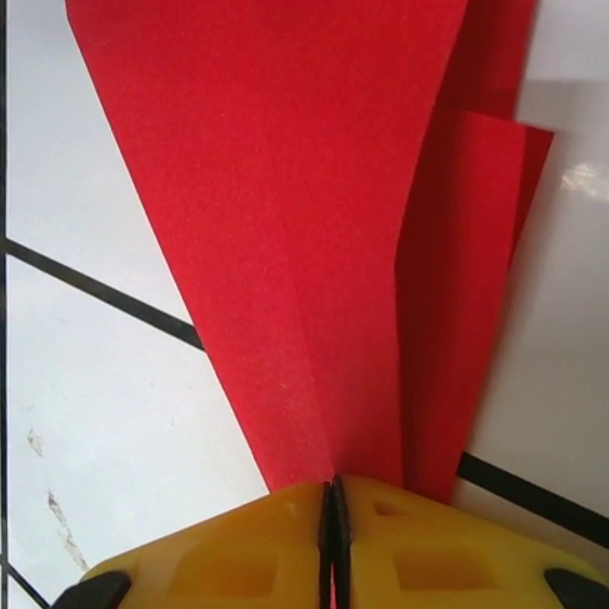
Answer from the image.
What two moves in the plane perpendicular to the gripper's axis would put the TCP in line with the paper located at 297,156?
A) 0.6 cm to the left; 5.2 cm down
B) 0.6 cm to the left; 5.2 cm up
B) 0.6 cm to the left; 5.2 cm up

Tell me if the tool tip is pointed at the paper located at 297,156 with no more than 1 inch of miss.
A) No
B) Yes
A) No

